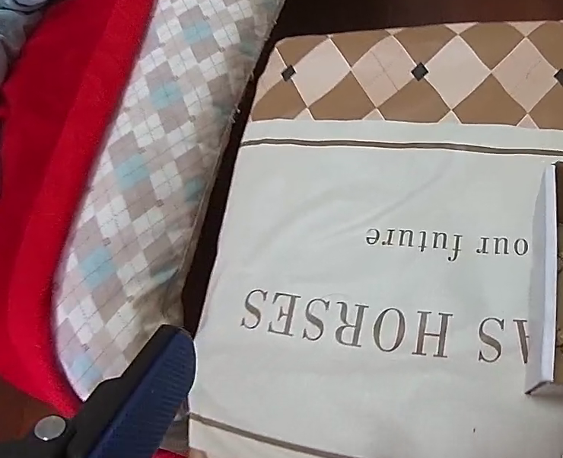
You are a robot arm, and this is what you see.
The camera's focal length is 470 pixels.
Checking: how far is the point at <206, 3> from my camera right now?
Approximately 49.1 centimeters
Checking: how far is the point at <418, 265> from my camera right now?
Approximately 29.6 centimeters
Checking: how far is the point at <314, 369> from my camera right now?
Approximately 29.4 centimeters
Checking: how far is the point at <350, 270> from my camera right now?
Approximately 31.2 centimeters
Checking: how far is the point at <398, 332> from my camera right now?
Approximately 28.4 centimeters
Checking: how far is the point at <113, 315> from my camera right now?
Approximately 36.6 centimeters
